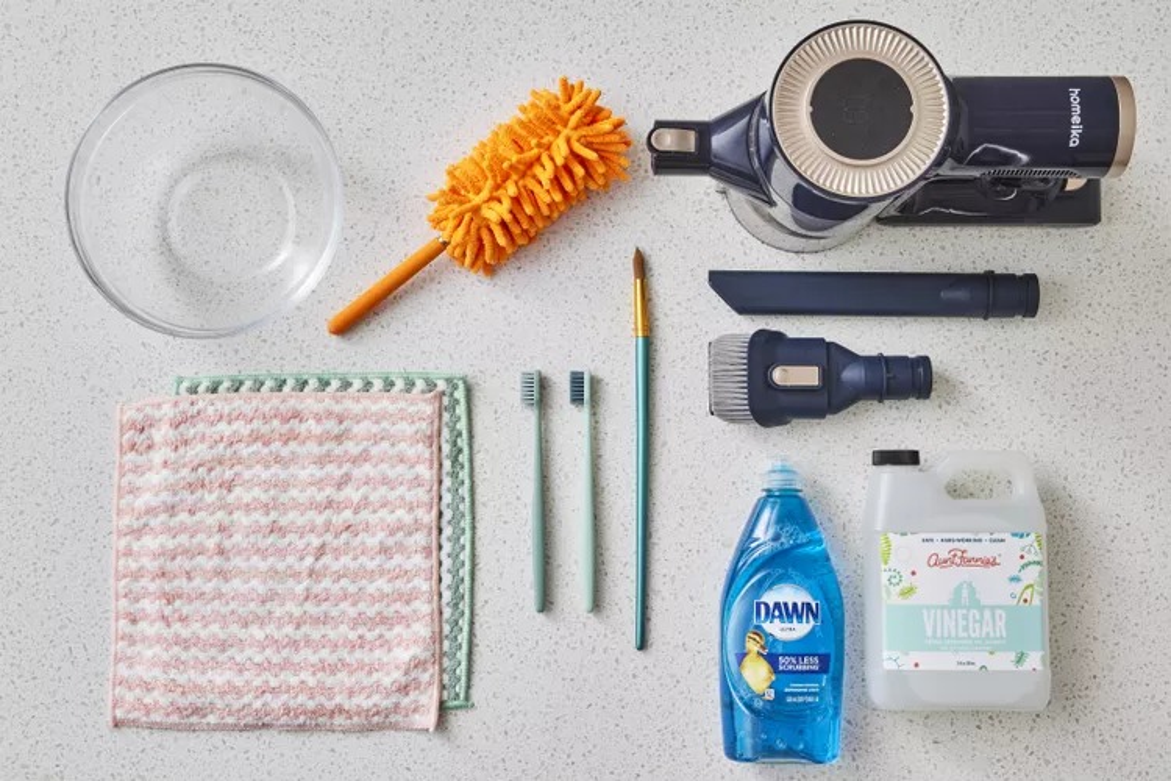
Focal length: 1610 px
width across the pink striped dish cloth near (x=277, y=561): 0.9 ft
approx. length of the handheld vacuum cleaner: 1.1 ft
width of the blue dish soap: 0.3 ft
